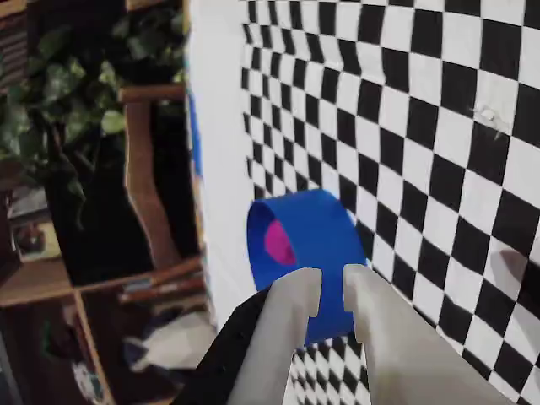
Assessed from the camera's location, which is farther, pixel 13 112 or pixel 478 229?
pixel 13 112

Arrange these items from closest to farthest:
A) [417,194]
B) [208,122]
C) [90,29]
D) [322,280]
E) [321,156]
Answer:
[417,194], [322,280], [321,156], [208,122], [90,29]

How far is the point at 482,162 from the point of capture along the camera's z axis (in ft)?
0.54

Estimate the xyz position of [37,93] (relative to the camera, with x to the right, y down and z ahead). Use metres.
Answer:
(-0.572, -0.228, 0.813)

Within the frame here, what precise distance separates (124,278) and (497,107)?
125.7cm

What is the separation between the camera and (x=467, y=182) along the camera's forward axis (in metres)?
0.17

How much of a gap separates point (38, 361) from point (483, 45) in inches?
62.98

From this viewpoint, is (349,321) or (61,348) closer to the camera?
(349,321)

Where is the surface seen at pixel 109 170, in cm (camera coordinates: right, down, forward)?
(-45.9, -6.7, 101.0)

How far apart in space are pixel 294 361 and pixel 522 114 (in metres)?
0.35

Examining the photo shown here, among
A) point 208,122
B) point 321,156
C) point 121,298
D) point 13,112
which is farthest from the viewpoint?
point 121,298

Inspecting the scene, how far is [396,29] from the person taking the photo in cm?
19.0

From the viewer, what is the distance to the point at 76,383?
1.31 meters

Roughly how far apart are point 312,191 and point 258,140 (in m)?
0.11

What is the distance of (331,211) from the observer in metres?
0.27

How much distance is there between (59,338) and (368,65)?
4.756 ft

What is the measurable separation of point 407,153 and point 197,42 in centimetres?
38.2

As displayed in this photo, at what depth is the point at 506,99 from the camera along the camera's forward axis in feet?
0.48

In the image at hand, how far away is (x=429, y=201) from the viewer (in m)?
0.20

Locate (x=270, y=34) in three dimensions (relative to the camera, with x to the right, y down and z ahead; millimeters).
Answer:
(-24, -121, 321)

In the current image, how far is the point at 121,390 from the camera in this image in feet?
4.42

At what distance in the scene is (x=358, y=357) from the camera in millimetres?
294

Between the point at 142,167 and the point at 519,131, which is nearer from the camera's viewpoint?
the point at 519,131
